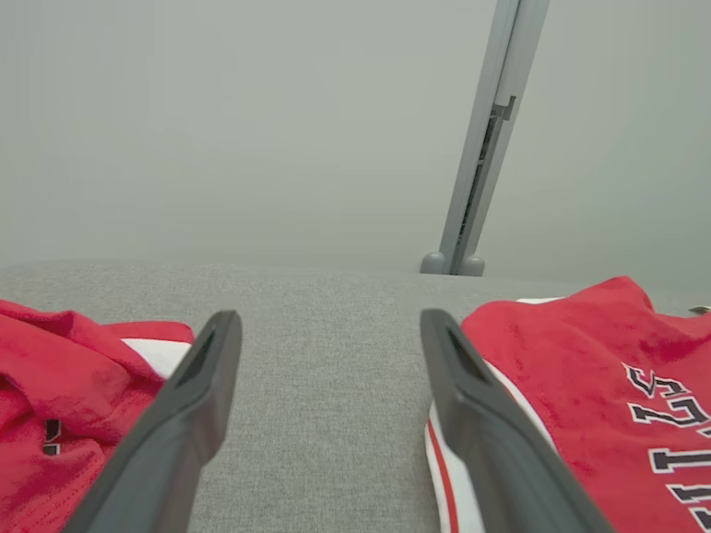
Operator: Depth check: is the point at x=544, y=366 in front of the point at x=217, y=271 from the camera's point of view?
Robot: yes
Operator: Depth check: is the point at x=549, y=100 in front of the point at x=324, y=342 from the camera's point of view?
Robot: no
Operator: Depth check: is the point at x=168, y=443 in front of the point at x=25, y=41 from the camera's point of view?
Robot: yes
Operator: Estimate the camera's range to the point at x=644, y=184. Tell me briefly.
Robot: About 76.0 cm from the camera.
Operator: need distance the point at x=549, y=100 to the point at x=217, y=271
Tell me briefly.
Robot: About 55.3 cm, straight-line.
